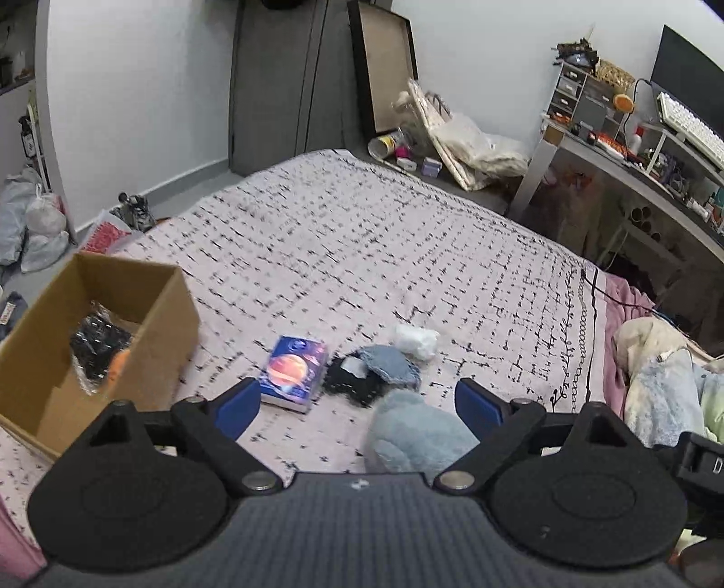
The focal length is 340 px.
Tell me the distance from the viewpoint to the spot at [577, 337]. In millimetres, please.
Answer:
About 420 mm.
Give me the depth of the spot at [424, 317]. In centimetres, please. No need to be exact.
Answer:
About 40 cm.
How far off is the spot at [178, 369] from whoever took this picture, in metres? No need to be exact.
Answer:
About 0.29 m.
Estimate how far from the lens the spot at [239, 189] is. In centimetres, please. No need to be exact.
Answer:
About 56 cm.
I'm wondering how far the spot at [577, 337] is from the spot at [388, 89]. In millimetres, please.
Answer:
About 839 mm.
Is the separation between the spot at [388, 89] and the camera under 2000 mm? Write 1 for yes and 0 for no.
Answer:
1
